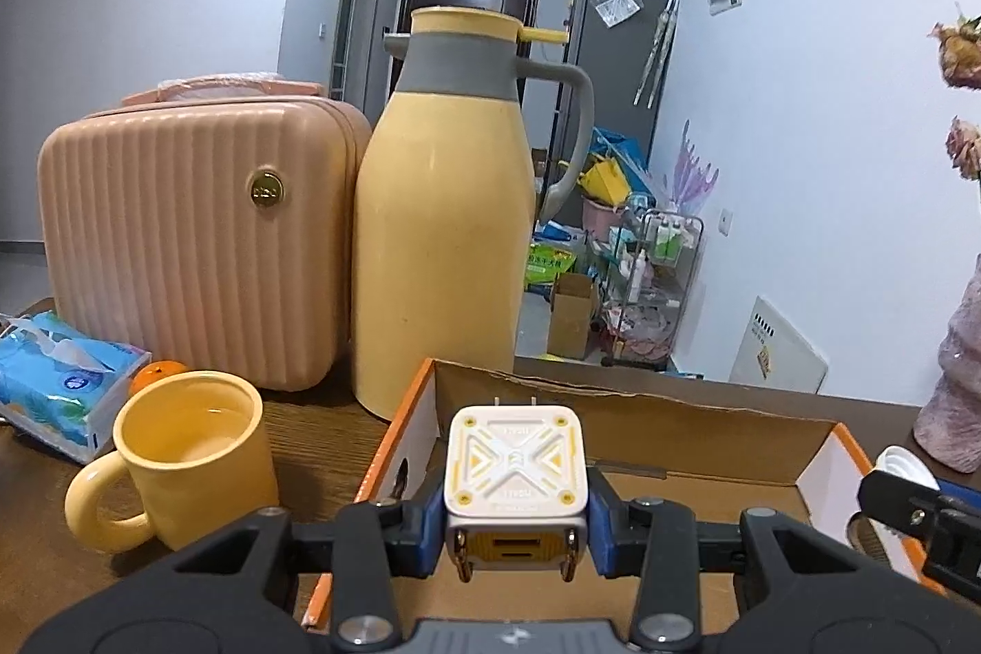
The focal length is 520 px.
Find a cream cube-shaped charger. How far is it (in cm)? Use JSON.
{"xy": [513, 482], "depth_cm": 13.2}
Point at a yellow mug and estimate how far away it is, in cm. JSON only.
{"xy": [177, 445], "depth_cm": 28.1}
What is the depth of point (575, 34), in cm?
241.9
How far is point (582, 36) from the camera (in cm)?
242.3
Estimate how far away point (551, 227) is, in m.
2.800
